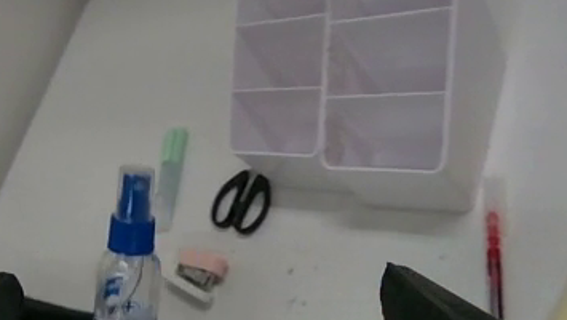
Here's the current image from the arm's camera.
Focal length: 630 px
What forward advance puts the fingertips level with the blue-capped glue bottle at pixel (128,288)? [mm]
79
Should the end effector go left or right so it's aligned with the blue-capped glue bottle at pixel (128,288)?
left
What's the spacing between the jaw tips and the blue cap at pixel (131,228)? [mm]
150
